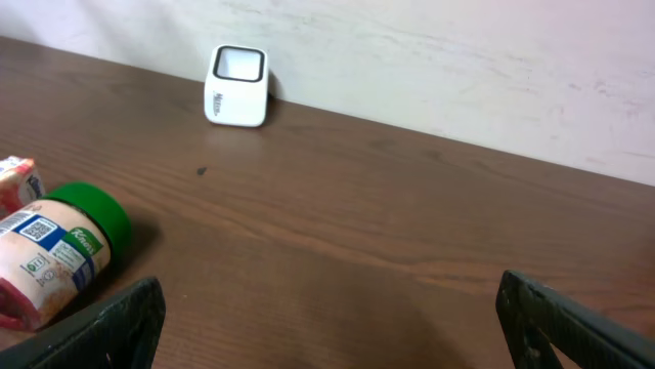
**Question:** What lateral offset do the fingertips have to make up to be aligned with the jar? Reply in plain English.
**Answer:** Compared with the fingertips, the jar sits off to the side by 16.7 cm to the left.

**Question:** Would the jar remain out ahead of the end effector after it moves 5 cm forward? (yes/no)
**Answer:** yes

